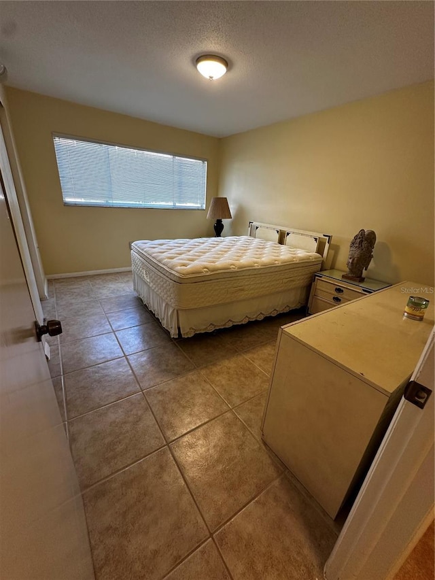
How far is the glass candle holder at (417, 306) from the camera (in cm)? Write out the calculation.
Edge pixels: (420, 296), (412, 319)
Physical span ≈ 13.9 cm
Apparent span = √((420 − 412)² + (319 − 296)²) = 24 px
Focal length ≈ 230 px
Depth = focal length × physical span ÷ apparent span = 230 × 13.9 ÷ 24 = 133.2 cm
